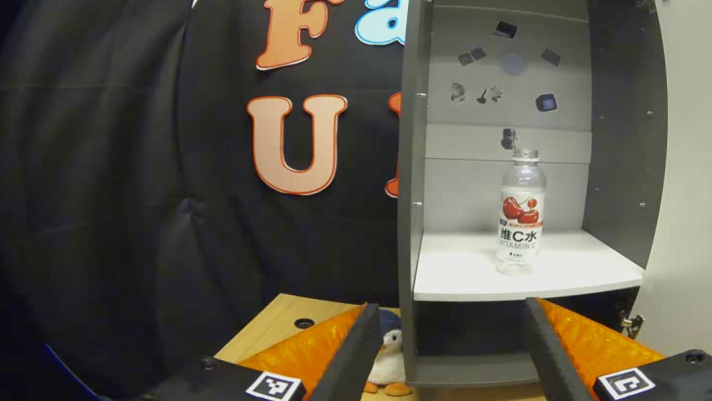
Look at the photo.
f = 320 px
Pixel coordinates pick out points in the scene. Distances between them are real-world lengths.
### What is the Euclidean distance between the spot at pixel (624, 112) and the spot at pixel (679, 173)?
around 0.206 m

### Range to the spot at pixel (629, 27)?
around 0.313 m

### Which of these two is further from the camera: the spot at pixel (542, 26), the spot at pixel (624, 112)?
the spot at pixel (542, 26)

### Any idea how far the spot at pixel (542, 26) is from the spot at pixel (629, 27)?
around 0.220 m

